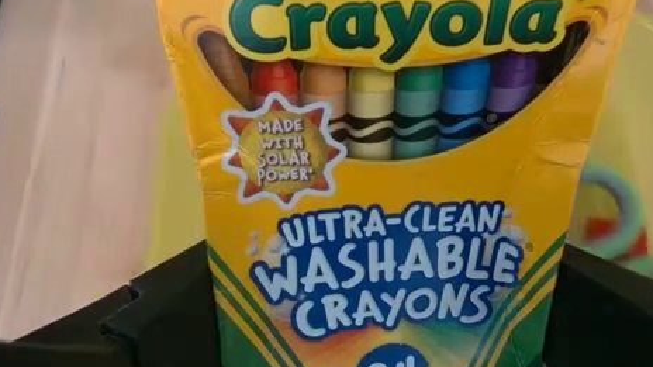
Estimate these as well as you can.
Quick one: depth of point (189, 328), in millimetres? 75 millimetres
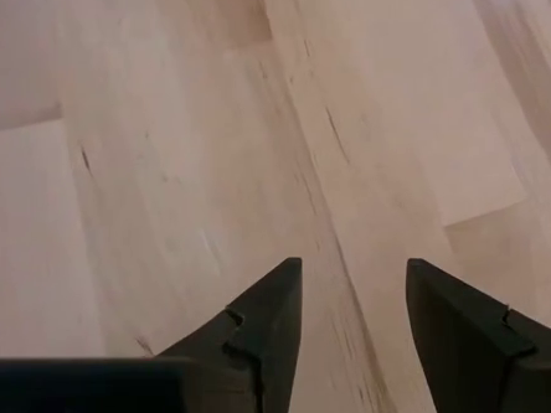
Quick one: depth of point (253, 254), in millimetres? 160 millimetres
